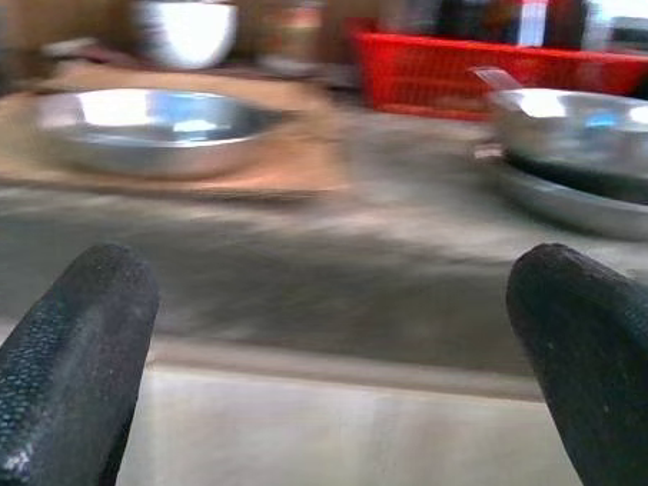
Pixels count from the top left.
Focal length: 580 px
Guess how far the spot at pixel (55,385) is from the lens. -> Depth: 6.0 centimetres.
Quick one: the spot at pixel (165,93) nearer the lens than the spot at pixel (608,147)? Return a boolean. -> false
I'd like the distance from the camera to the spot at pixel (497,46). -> That's 57.8 centimetres.
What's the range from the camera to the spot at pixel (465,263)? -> That's 32.1 centimetres.
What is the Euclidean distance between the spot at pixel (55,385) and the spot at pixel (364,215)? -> Looks like 30.2 centimetres.
